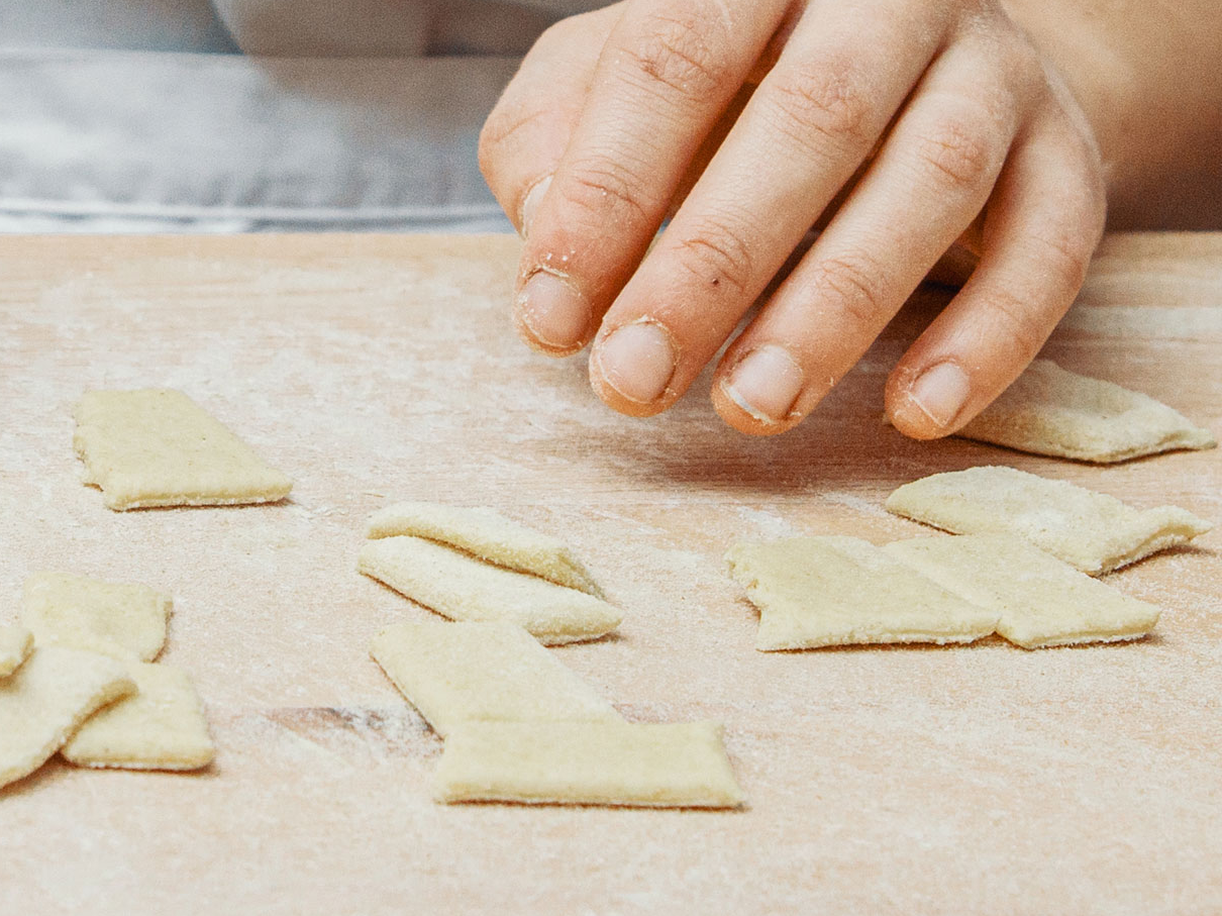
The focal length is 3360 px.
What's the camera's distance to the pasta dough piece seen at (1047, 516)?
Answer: The camera is 48.0 cm from the pasta dough piece seen at (1047, 516).
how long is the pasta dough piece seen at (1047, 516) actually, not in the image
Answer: Approximately 4.4 cm.
